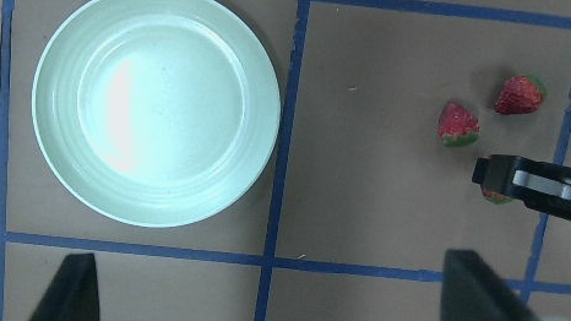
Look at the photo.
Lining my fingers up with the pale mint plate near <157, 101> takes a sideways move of 7.6 centimeters to the left.
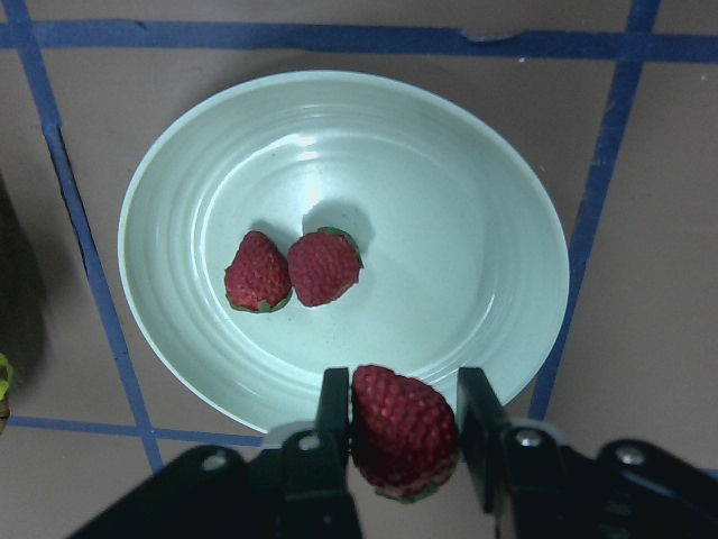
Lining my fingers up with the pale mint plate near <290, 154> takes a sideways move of 4.5 centimeters to the left.
